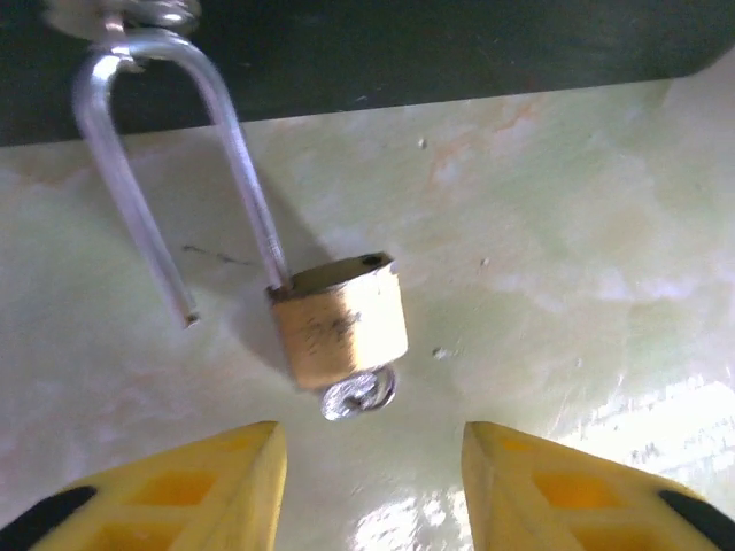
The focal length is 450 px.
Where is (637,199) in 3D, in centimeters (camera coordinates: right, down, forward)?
(6.7, -1.9, 11.1)

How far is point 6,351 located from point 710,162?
0.207m

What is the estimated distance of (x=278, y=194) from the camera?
0.127 meters

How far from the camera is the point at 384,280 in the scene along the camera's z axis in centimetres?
10.4

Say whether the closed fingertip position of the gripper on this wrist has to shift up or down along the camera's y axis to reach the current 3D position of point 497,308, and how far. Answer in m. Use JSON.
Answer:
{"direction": "up", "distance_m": 0.021}

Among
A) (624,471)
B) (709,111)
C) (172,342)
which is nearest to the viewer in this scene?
(624,471)

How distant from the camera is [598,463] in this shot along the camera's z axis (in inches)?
2.80

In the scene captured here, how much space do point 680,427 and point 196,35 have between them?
13.7 cm

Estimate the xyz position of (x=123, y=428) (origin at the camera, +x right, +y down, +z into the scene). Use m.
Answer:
(-0.074, 0.046, 0.135)

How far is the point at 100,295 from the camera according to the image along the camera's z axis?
0.447 feet

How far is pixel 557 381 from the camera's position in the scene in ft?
0.375

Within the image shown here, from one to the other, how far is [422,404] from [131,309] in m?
0.090

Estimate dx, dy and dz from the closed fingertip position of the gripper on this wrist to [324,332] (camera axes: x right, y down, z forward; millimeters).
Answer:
(-11, -17, 6)

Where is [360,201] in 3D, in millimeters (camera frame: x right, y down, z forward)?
(-2, -20, 123)

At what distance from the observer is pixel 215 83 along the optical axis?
0.079 metres

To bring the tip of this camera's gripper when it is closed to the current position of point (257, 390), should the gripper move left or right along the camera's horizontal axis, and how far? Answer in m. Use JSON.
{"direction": "left", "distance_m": 0.032}

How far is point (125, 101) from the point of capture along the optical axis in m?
0.110

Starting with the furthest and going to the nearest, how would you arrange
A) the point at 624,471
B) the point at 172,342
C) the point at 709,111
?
the point at 172,342, the point at 709,111, the point at 624,471

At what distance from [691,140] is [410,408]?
97mm

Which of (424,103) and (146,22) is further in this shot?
(424,103)

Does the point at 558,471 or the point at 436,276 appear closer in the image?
the point at 558,471

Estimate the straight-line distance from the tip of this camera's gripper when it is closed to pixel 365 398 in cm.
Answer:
2.7

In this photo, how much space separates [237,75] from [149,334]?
0.260 ft

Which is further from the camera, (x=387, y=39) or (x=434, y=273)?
(x=434, y=273)

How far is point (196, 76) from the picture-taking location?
0.078 meters

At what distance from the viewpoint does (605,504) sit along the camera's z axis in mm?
66

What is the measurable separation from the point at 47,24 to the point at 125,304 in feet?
0.268
